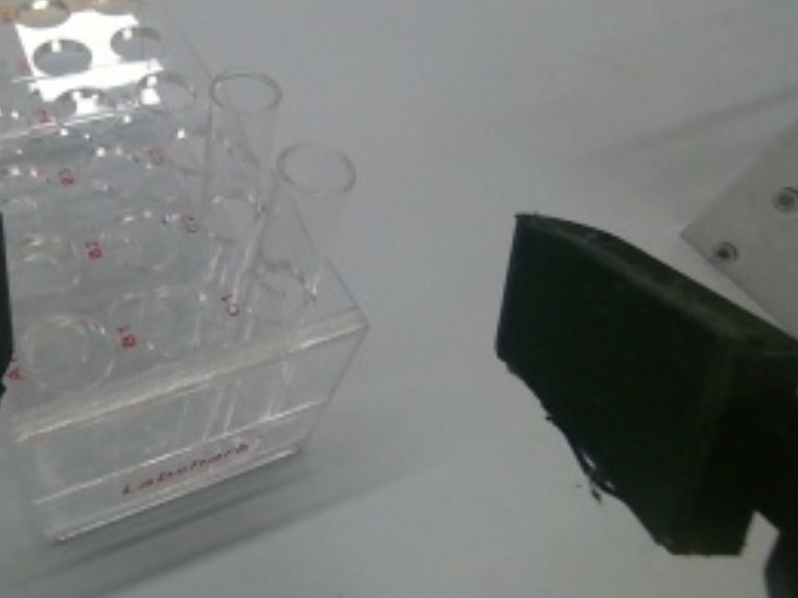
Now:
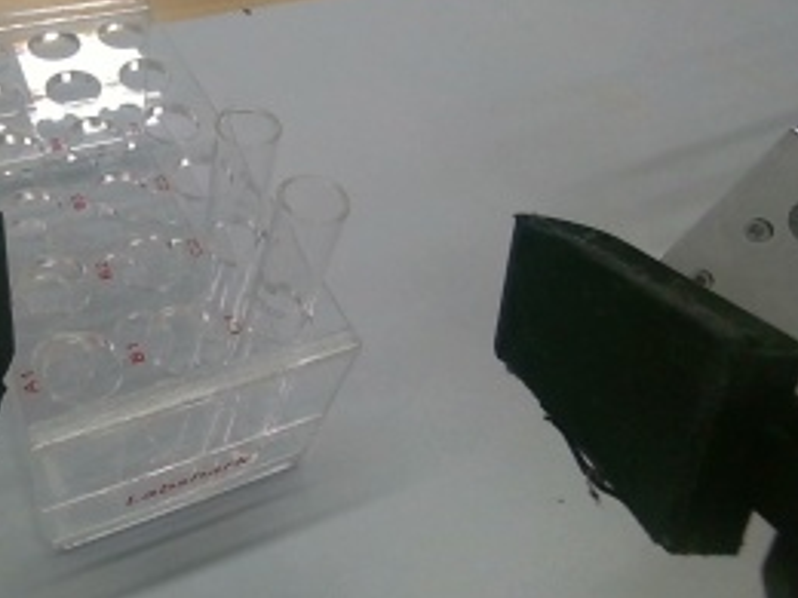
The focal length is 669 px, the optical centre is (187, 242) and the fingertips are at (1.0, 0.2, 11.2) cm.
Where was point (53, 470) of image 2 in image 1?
[45, 460]
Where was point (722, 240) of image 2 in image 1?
[748, 212]
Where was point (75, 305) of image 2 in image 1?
[65, 286]
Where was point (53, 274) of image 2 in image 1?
[42, 254]
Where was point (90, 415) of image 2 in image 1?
[81, 403]
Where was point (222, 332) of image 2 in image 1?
[220, 314]
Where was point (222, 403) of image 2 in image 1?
[221, 388]
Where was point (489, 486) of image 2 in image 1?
[501, 471]
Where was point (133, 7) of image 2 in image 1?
out of view
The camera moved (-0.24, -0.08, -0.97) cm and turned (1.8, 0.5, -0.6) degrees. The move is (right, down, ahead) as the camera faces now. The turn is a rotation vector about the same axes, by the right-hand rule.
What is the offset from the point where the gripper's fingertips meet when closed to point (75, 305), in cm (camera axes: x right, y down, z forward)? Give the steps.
Same point in image 1: (65, 286)
Lens distortion: small
Corrected for the turn = (65, 286) rotated by (-1.8, -0.5, 0.6) degrees = (58, 306)
Shift in x = 58 - 75 = -17 px
Pixels from centre = 58 - 187 = -129 px
Depth = (focal length · move right - pixels from centre · move ahead) / shift = (669 · (-0.24) - (-129) · (-0.97)) / (-17) = (-160.56 - 125.13) / (-17) = -285.69 / (-17) = 16.8 cm
Right of the camera = (x - centre x) · depth / focal length = (75 - 187) · 16.8 / 669 = -2.8 cm
Down from the camera = (y - centre y) · depth / focal length = (305 - 242) · 16.8 / 669 = 1.6 cm
Offset = (right, down, depth) - fingertips = (-2.8, 1.6, 16.8) - (1.0, 0.2, 11.2) = (-3.8, 1.4, 5.6) cm
Between the fingers? no
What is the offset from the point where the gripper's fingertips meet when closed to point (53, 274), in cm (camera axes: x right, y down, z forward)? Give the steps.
Same point in image 1: (42, 254)
Lens distortion: small
Corrected for the turn = (42, 254) rotated by (-1.8, -0.5, 0.6) degrees = (35, 274)
Shift in x = 35 - 53 = -18 px
Pixels from centre = 35 - 187 = -152 px
Depth = (focal length · move right - pixels from centre · move ahead) / shift = (669 · (-0.24) - (-152) · (-0.97)) / (-18) = (-160.56 - 147.44) / (-18) = -308 / (-18) = 17.1 cm
Right of the camera = (x - centre x) · depth / focal length = (53 - 187) · 17.1 / 669 = -3.4 cm
Down from the camera = (y - centre y) · depth / focal length = (274 - 242) · 17.1 / 669 = 0.8 cm
Offset = (right, down, depth) - fingertips = (-3.4, 0.8, 17.1) - (1.0, 0.2, 11.2) = (-4.4, 0.6, 5.9) cm
Between the fingers? no
